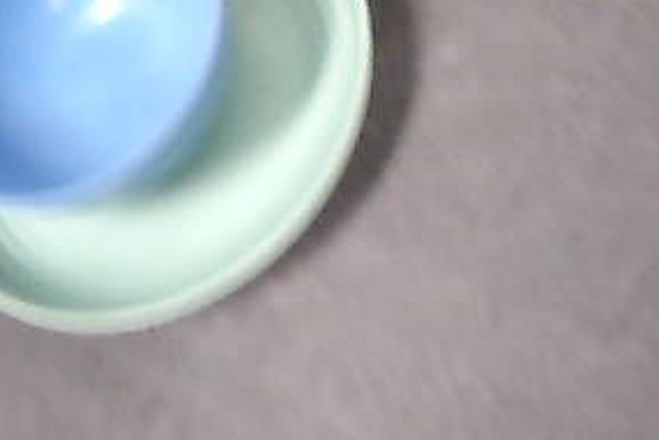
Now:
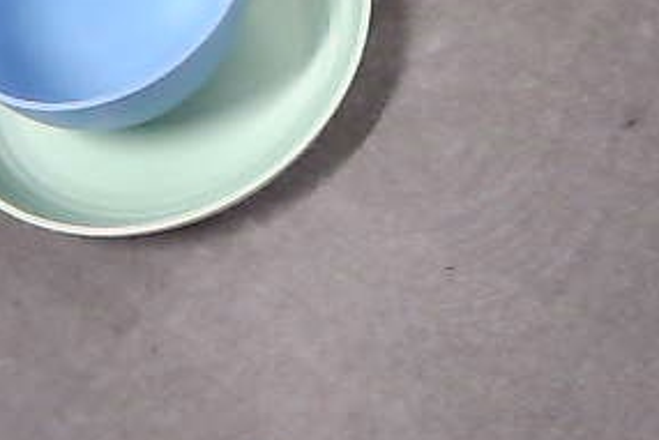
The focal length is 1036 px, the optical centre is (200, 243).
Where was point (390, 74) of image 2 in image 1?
[404, 94]
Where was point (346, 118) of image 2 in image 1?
[361, 150]
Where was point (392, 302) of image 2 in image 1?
[436, 358]
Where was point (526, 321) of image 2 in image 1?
[588, 366]
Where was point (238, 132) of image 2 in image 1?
[244, 181]
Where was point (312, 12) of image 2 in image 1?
[308, 33]
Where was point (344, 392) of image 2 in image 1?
out of view
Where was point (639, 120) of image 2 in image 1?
out of view
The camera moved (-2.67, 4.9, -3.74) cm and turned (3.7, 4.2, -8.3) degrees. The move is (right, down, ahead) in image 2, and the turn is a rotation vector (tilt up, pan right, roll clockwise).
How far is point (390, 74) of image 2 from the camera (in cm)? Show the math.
Same point in image 1: (404, 94)
Lens distortion: small
Without the rotation = (404, 94) rotated by (-3.7, -4.2, 8.3) degrees = (339, 188)
Disparity in y = 188 − 74 = 114 px
Pixels from centre = 188 − 243 = -55 px
Depth = (focal length × move down − pixels from centre × move ahead) ÷ disparity = (1036 × 4.9 − (-55) × (-3.74)) ÷ 114 = (5076.4 − 205.7) ÷ 114 = 4870.7 ÷ 114 = 42.7 cm
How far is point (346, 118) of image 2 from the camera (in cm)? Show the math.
Same point in image 1: (361, 150)
Lens distortion: small
Without the rotation = (361, 150) rotated by (-3.7, -4.2, 8.3) degrees = (291, 236)
Disparity in y = 236 − 118 = 118 px
Pixels from centre = 236 − 243 = -7 px
Depth = (focal length × move down − pixels from centre × move ahead) ÷ disparity = (1036 × 4.9 − (-7) × (-3.74)) ÷ 118 = (5076.4 − 26.18) ÷ 118 = 5050.22 ÷ 118 = 42.8 cm
